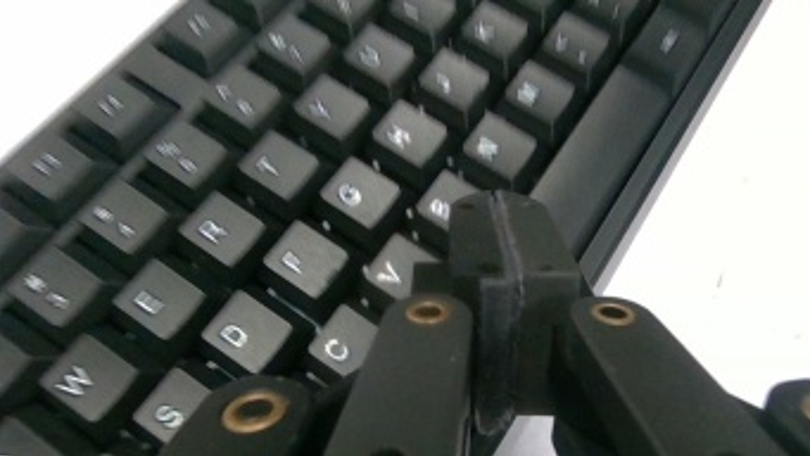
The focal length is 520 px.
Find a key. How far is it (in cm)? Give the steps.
Pixel: (302, 274)
Endpoints: (277, 246), (341, 294)
Size in the image = sqrt((341 - 277)^2 + (294 - 246)^2) = 80 px
True size ≈ 1.7 cm
Depth = focal length * true size / size in the image = 520 * 1.7 / 80 = 11.1 cm
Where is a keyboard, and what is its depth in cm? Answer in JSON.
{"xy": [195, 233], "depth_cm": 10.8}
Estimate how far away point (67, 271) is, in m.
0.105
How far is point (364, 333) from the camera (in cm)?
10.4
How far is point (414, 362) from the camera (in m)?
0.067
